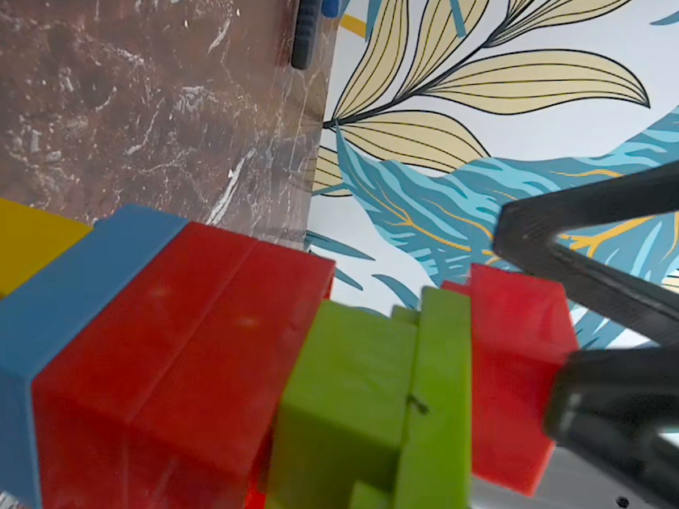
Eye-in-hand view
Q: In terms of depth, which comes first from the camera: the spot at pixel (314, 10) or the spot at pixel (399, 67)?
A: The spot at pixel (314, 10)
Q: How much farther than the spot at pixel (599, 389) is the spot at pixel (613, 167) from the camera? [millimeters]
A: 607 millimetres
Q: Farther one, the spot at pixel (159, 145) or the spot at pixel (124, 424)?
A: The spot at pixel (159, 145)
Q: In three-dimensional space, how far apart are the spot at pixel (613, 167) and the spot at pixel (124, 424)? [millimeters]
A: 730 millimetres
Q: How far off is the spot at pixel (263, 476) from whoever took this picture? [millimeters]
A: 93 millimetres
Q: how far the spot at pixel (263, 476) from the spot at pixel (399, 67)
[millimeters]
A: 678 millimetres
